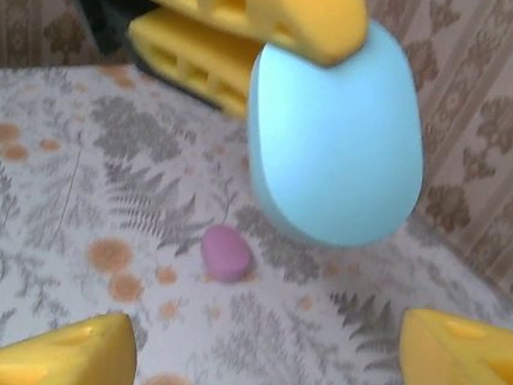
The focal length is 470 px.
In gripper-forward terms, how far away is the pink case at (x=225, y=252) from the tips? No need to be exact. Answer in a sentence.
The pink case at (x=225, y=252) lies ahead of the gripper tips, along the gripper axis, by 12 in.

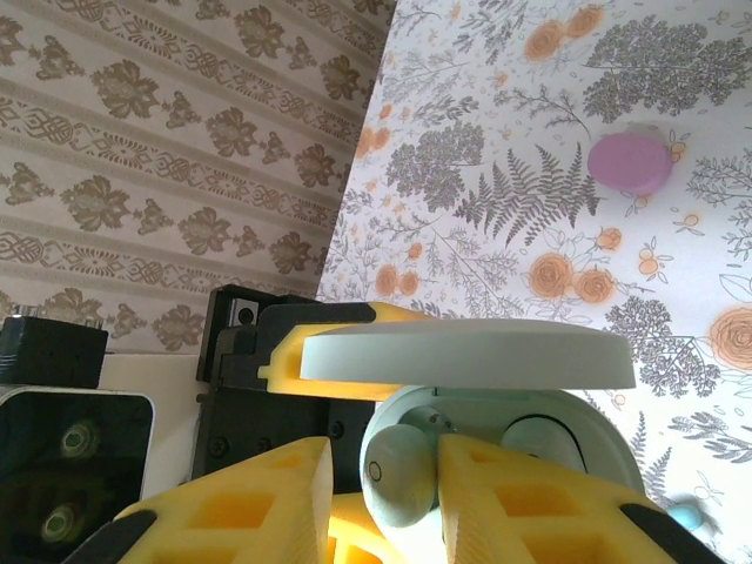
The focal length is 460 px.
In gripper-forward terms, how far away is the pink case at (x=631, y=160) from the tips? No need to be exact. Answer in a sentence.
The pink case at (x=631, y=160) lies ahead of the gripper tips, along the gripper axis, by 11 in.

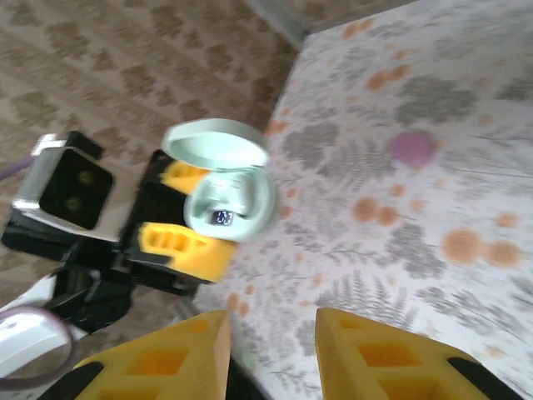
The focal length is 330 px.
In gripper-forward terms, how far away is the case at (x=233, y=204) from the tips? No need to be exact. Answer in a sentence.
The case at (x=233, y=204) lies ahead of the gripper tips, along the gripper axis, by 3 in.

